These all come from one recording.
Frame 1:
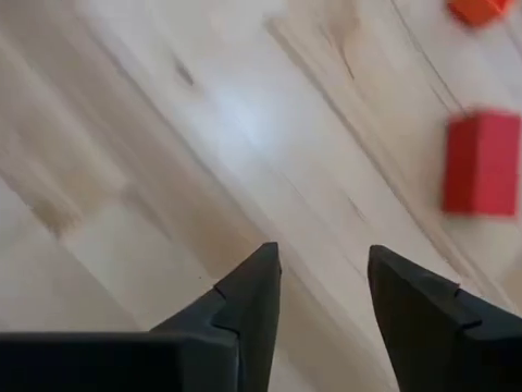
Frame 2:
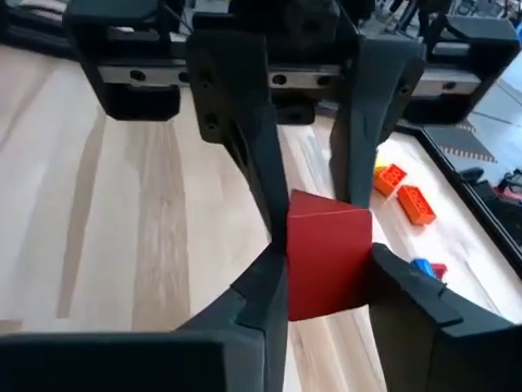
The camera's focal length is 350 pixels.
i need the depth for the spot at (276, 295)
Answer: about 76 millimetres
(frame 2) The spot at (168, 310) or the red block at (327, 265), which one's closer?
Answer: the red block at (327, 265)
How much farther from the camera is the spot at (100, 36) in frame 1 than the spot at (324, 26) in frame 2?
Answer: 44 millimetres
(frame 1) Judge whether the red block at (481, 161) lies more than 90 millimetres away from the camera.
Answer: yes
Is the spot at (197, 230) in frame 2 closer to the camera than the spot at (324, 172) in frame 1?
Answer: no
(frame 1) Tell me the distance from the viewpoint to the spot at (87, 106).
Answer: about 190 millimetres
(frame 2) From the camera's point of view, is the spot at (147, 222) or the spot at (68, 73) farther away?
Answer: the spot at (68, 73)
